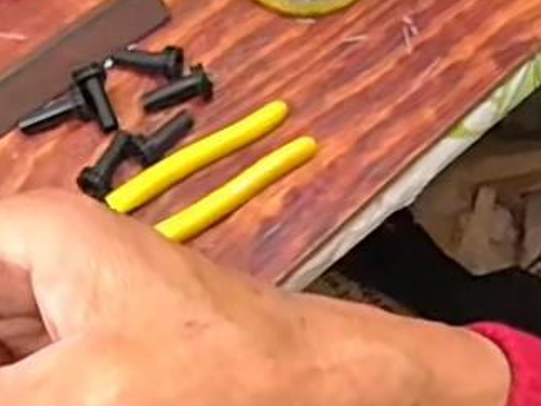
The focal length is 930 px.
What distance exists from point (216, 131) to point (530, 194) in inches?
31.82

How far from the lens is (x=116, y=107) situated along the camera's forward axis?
50.5cm

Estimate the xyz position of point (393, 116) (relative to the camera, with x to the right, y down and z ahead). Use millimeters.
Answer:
(65, -46, 498)

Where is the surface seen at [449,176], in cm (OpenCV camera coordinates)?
(21.6, -3.2, 113.4)

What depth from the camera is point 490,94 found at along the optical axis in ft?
1.71

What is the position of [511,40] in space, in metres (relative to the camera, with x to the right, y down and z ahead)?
(0.132, -0.089, 0.516)

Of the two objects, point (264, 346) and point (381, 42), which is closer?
point (264, 346)

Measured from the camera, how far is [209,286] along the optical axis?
0.741 feet

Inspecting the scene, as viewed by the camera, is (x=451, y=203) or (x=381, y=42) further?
(x=451, y=203)

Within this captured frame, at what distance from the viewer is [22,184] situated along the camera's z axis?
48.5 centimetres

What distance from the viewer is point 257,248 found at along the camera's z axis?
468mm

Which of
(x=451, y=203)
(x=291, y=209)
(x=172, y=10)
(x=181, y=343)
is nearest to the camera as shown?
(x=181, y=343)

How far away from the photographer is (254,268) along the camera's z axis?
1.525 ft

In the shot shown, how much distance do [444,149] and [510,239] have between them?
74.6 cm

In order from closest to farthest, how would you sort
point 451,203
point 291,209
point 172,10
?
1. point 291,209
2. point 172,10
3. point 451,203

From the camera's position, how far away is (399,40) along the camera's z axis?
1.702ft

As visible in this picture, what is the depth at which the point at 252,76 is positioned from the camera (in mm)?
512

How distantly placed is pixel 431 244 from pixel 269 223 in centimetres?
73.8

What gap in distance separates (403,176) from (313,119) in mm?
58

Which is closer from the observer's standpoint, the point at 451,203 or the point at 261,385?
the point at 261,385

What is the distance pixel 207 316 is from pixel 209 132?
0.938 feet

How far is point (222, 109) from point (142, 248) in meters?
0.29

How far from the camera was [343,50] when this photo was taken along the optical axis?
1.684ft
